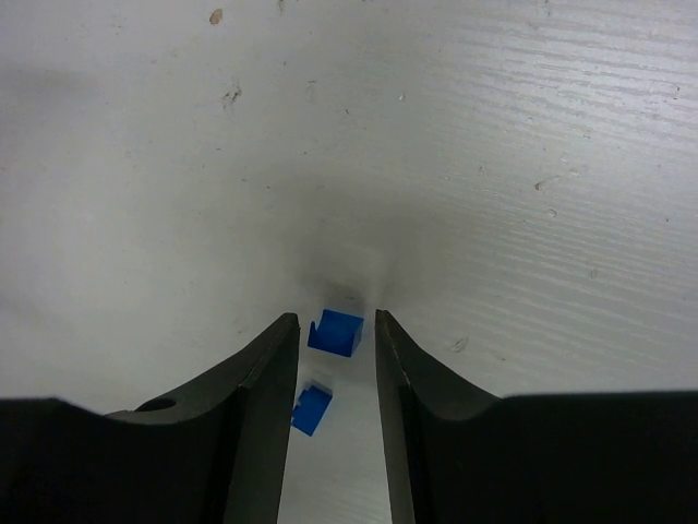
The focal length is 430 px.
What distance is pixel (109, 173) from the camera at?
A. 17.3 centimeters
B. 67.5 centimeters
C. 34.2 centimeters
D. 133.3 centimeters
A.
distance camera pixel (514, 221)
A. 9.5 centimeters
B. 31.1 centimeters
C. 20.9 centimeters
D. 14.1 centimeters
D.
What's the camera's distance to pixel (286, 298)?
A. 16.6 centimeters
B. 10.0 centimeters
A.
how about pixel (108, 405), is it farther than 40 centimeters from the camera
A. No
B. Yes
A.
